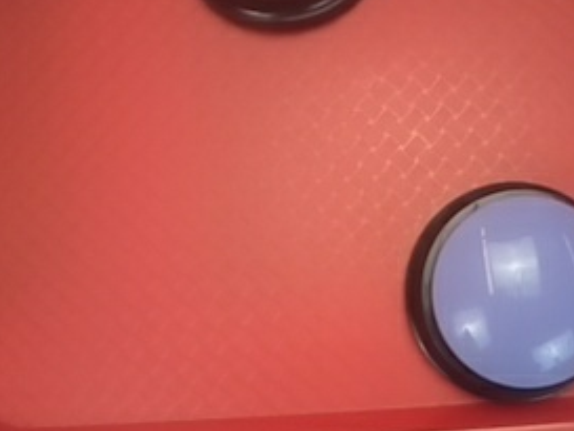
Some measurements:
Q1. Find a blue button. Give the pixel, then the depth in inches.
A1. (x=518, y=291), 10.0 inches

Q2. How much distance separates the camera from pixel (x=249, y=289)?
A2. 12.4 inches.

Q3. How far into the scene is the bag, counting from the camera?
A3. I don't see the bag anywhere in the frame.

